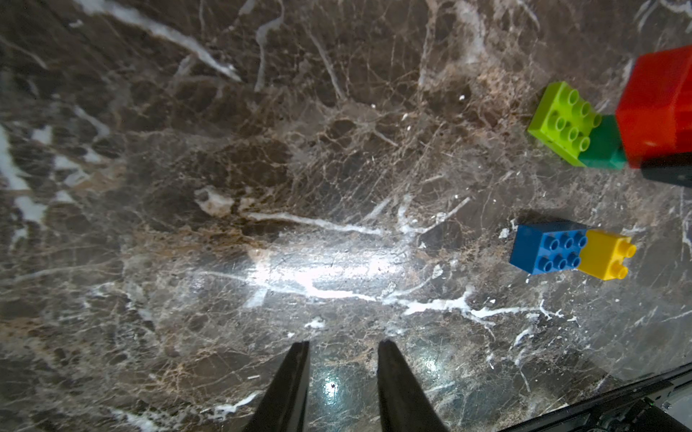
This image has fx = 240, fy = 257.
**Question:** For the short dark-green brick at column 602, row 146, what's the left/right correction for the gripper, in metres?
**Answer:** right by 0.177 metres

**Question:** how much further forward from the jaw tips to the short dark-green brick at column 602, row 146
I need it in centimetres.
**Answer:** 10.4 centimetres

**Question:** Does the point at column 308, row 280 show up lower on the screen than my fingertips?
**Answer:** no

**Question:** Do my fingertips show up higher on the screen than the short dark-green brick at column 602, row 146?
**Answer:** no

